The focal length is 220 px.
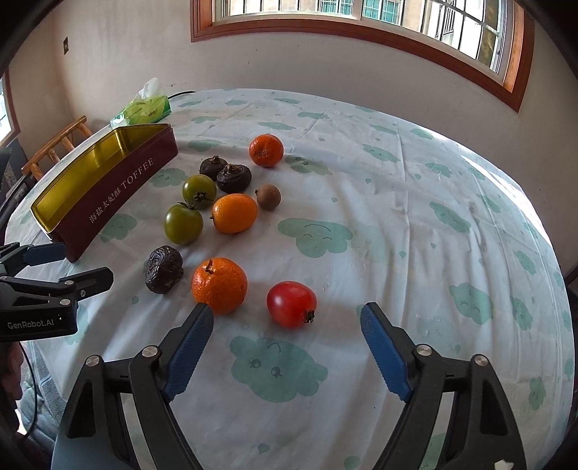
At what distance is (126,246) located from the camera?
18.9 cm

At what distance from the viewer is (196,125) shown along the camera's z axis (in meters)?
0.37

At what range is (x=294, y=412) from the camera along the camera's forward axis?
116 mm

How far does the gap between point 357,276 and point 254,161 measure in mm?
185

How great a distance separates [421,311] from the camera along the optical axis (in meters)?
0.16

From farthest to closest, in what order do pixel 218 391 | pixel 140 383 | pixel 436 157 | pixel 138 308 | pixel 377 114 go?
pixel 377 114, pixel 436 157, pixel 138 308, pixel 218 391, pixel 140 383

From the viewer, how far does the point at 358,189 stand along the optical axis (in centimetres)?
25.3

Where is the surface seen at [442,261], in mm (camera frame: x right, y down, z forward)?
(163, 17, 193)

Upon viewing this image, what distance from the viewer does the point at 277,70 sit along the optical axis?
0.74 m

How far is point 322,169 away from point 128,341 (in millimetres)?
283

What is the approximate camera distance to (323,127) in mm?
365

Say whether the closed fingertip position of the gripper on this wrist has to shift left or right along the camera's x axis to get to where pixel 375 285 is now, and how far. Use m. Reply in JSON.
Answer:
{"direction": "right", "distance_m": 0.074}

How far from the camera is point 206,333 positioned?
103 mm

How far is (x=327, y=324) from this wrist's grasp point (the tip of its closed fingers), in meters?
0.04

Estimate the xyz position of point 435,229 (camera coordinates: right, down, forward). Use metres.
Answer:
(0.177, -0.020, 0.222)

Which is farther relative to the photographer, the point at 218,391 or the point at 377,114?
the point at 377,114

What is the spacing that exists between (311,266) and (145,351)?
14.3cm

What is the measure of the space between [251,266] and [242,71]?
1.03 metres

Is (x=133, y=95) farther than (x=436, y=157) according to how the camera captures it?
Yes

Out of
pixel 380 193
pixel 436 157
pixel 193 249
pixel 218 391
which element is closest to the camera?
pixel 218 391

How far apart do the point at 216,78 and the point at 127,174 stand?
975 mm

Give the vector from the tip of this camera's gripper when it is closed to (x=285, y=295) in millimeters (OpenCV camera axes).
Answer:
(-2, -4, 13)

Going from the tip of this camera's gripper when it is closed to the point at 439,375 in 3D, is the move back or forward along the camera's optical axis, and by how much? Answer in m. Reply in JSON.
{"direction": "back", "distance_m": 0.076}

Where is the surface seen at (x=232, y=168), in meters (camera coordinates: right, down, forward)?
(-0.059, -0.083, 0.225)

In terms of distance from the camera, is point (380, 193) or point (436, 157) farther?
point (436, 157)

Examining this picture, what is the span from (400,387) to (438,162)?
1.392 feet

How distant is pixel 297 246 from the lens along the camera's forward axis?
0.20 metres
